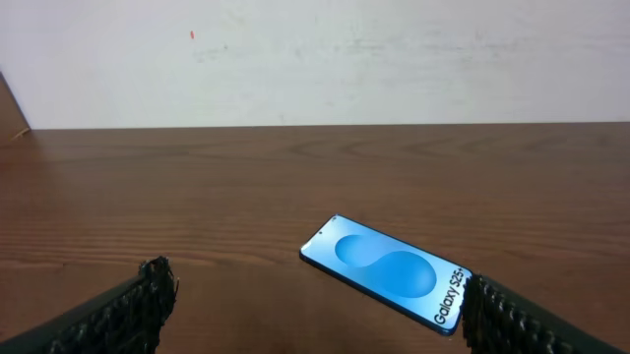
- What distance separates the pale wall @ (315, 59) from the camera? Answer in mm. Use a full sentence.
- From where the picture was taken, the pale wall @ (315, 59) is about 555 mm away.
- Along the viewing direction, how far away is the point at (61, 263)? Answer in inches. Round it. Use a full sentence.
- In camera coordinates, the point at (61, 263) has a depth of 13 in.
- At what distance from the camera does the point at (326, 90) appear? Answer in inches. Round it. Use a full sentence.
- The z-distance from the camera to the point at (326, 90) is 23 in.
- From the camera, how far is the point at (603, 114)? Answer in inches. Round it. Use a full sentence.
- The depth of the point at (603, 114) is 24 in.
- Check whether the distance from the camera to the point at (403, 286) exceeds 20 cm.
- yes
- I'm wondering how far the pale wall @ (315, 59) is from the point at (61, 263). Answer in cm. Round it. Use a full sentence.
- The estimated distance from the pale wall @ (315, 59) to the point at (61, 263) is 45 cm.
